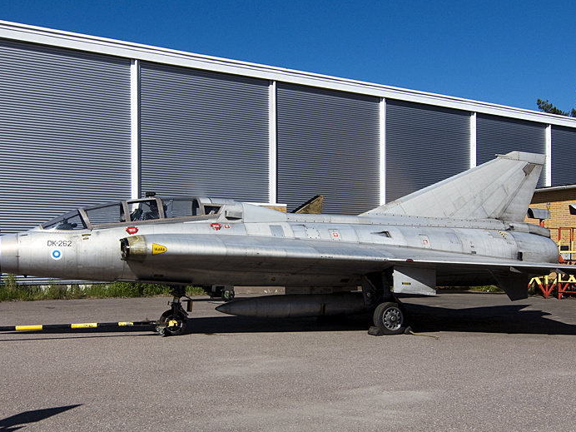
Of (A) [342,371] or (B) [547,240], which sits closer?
(A) [342,371]

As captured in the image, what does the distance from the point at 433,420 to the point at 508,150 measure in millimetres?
28264

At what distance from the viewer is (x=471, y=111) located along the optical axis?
2957 cm

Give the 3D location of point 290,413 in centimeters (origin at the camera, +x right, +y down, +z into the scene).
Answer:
(2, 181, 516)

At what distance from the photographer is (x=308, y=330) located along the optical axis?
11.4 meters

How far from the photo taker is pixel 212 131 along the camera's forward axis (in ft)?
77.4

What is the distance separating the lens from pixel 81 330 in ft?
35.8

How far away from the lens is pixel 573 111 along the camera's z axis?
63.8 metres

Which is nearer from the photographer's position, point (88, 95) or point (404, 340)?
point (404, 340)

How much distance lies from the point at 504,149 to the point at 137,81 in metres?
19.3

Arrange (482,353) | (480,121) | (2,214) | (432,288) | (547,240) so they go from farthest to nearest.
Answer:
1. (480,121)
2. (2,214)
3. (547,240)
4. (432,288)
5. (482,353)

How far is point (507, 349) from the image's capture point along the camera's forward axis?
8975 mm

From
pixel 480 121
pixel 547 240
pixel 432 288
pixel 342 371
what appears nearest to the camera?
pixel 342 371

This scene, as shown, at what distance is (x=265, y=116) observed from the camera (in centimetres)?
2464

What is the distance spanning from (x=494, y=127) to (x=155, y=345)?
1021 inches

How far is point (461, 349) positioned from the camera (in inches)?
353

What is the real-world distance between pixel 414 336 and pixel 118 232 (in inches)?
220

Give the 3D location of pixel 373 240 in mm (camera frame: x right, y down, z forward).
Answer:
(1688, 483, 11337)

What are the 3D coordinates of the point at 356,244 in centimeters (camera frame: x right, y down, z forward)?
(133, 55, 1110)

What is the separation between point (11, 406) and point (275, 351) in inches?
162

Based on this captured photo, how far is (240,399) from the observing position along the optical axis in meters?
5.67

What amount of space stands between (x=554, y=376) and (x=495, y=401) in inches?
66.4

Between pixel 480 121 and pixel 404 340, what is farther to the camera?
pixel 480 121
